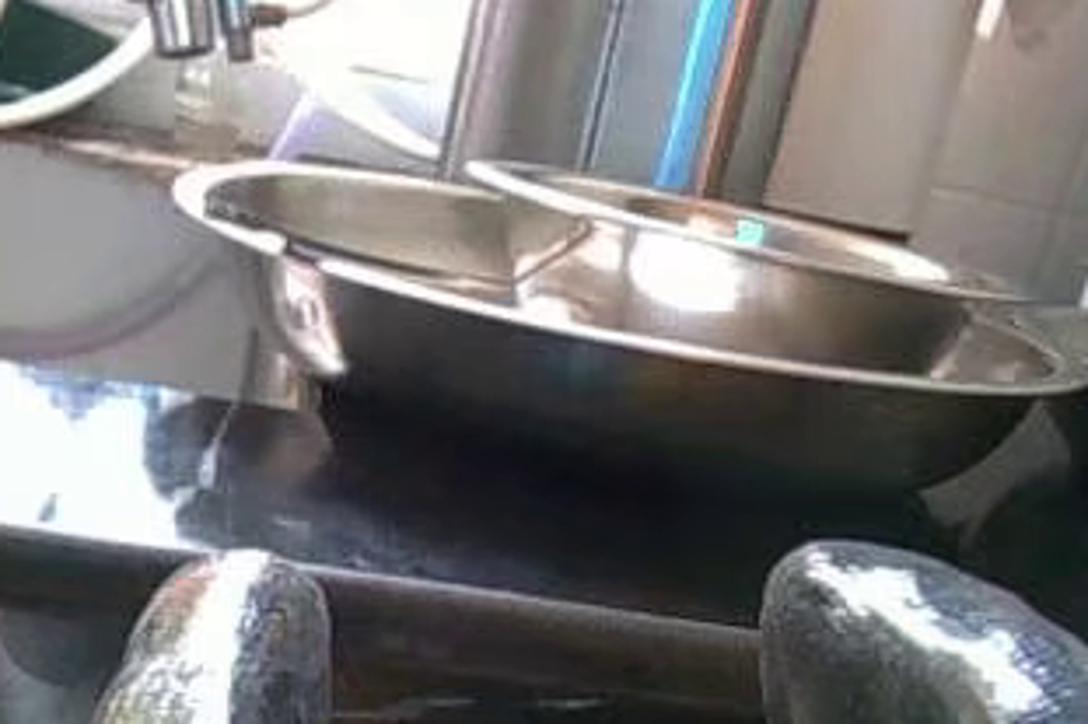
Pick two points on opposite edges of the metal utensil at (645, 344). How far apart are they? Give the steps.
Physical size ≈ 14.6 cm
Opposite edges: (256, 267), (1015, 419)
Size in pixels = √((1015 - 256)² + (419 - 267)²) = 774 px
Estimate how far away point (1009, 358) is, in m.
0.292
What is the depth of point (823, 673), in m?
0.089
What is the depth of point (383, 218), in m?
0.384
